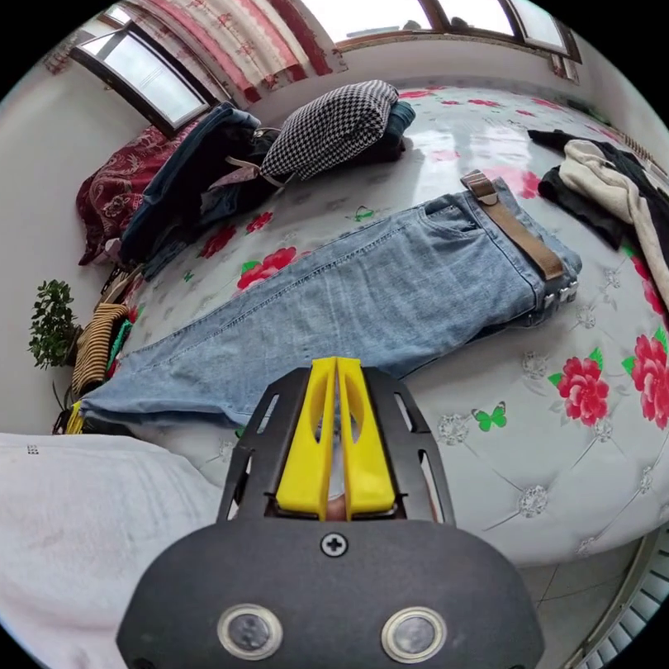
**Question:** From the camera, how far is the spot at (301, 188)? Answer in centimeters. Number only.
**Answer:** 56.8

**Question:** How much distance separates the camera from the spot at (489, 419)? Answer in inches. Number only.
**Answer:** 7.9

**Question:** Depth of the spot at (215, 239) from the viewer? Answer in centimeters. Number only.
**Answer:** 64.1

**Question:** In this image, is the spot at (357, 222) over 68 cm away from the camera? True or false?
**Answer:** False.

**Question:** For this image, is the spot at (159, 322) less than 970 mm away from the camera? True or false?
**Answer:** True.

